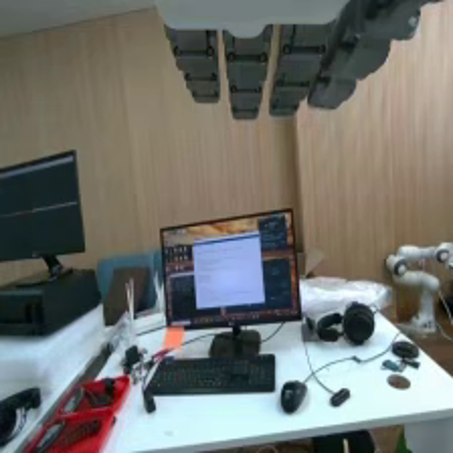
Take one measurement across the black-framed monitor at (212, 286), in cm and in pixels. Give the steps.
Real span ≈ 50.7 cm
Edge pixels: (166, 290), (297, 279)
Apparent span = sqrt((297 - 166)^2 + (290 - 279)^2) = 131 px
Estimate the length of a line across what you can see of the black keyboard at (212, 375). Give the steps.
Real span ≈ 40.9 cm
Edge pixels: (154, 377), (273, 373)
Apparent span = sqrt((273 - 154)^2 + (377 - 373)^2) = 119 px
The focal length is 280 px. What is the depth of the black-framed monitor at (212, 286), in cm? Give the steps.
Distance = focal length * real span / apparent span = 280 * 50.7 / 131 = 108.4 cm
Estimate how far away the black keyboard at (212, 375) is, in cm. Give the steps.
Distance = focal length * real span / apparent span = 280 * 40.9 / 119 = 96.2 cm
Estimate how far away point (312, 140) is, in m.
2.354
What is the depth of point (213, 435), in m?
0.726
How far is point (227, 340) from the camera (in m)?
1.109
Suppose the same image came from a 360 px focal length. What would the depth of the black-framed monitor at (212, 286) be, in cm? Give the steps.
Distance = focal length * real span / apparent span = 360 * 50.7 / 131 = 139.3 cm
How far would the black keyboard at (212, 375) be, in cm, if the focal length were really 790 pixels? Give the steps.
Distance = focal length * real span / apparent span = 790 * 40.9 / 119 = 271.5 cm
